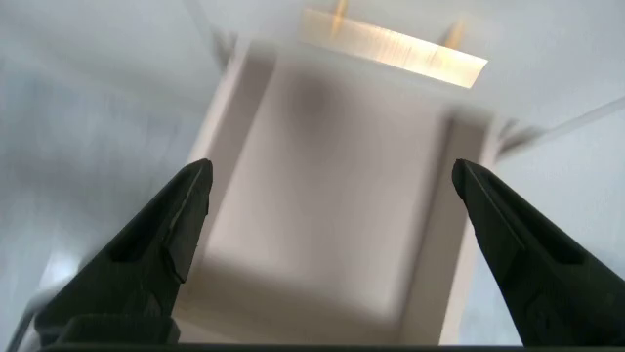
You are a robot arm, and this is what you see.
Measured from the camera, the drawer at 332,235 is 50.1 cm away.
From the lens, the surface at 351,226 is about 50.2 cm away.
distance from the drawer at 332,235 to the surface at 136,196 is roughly 64.6 cm
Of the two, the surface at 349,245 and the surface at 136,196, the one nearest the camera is the surface at 349,245.
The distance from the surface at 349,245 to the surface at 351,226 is 3.0 cm.
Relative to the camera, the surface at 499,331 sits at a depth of 78.1 cm.
